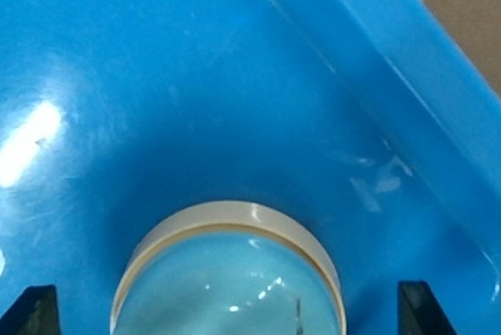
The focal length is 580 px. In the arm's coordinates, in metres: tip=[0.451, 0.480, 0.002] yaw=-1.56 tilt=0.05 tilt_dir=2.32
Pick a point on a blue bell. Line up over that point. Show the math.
Blue bell: at (228, 317)
Spot straight below the gripper: (228, 293)
Gap right in the image ≈ 0.003 m
Gap up in the image ≈ 0.007 m, after correcting for the viewing angle (in raw pixels, the point is below the landing spot)
Image right, in the arm's axes = (cos(yaw), sin(yaw)) = (cos(-1.56), sin(-1.56)) = (0.011, -1.000)
Image up, in the arm's axes = (-sin(yaw), cos(yaw)) = (1.000, 0.011)
Move = gap right × image right + gap up × image up = 0.003 × (0.011, -1.000) + 0.007 × (1.000, 0.011) = (0.007, -0.003) m
Goal = tip + move = (0.451, 0.480) + (0.007, -0.003) = (0.458, 0.477) m
Length of the move = √(0.007² + (-0.003)²) = 0.008 m
Lined up already (within 0.02 m)? 0.008 < 0.02, so yes
